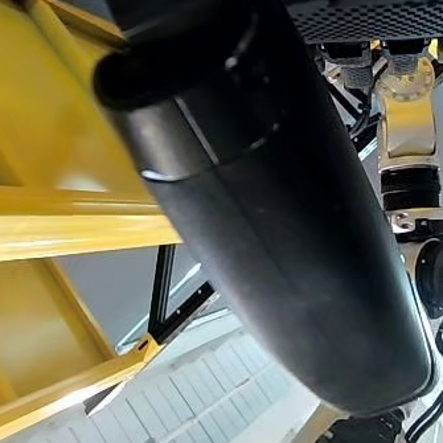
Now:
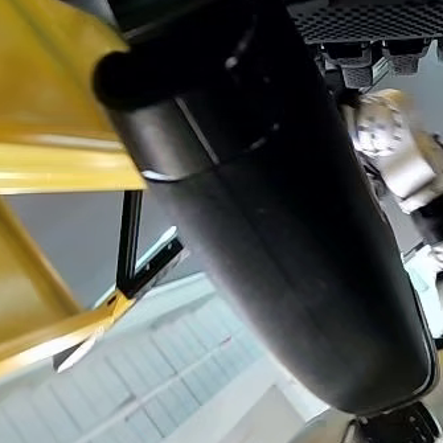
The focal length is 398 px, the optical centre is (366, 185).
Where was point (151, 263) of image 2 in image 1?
[181, 309]
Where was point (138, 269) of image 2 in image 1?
[168, 314]
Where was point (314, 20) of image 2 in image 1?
on the gripper
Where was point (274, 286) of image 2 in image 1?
on the gripper
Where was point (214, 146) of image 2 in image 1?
on the gripper
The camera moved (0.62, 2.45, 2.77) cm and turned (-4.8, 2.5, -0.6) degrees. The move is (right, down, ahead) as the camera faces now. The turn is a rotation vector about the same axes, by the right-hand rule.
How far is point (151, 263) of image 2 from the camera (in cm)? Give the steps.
In image 1: (181, 309)
Lens distortion: small
With the camera's turn undone = (181, 309) rotated by (4.8, -2.5, 0.6) degrees = (163, 273)
Shift in x = 163 − 151 = 12 px
Pixels from centre = 163 − 366 = -203 px
Depth = (focal length × move right − pixels from centre × move ahead) / shift = (398 × 0.62 − (-203) × 2.77) / 12 = (246.76 − (-562.31)) / 12 = 809.07 / 12 = 67.4 cm
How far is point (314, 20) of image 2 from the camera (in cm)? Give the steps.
In image 1: it moves with the camera, so can't triangulate
Estimated depth ≈ 6.8 cm
